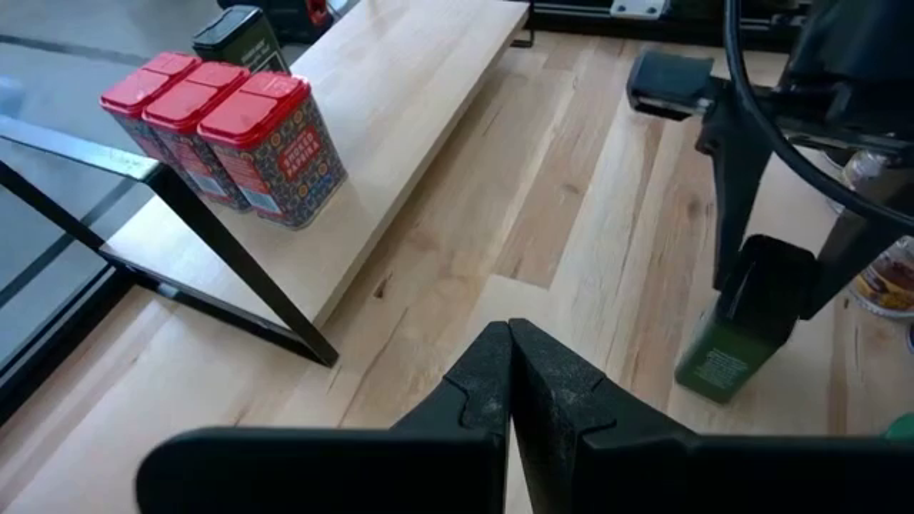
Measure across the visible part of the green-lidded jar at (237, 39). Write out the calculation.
Actual span ~ 5.9 cm
Edge pixels: (193, 39), (276, 39)
Apparent span = 276 - 193 = 83 px
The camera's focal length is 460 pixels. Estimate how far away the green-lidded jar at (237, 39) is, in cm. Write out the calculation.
Depth = focal length * actual span / apparent span = 460 * 5.9 / 83 = 32.7 cm
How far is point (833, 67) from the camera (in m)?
0.171
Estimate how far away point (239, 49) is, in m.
0.345
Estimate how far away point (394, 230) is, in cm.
37.4
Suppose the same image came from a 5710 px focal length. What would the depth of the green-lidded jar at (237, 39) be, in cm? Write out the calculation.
Depth = focal length * actual span / apparent span = 5710 * 5.9 / 83 = 405.9 cm
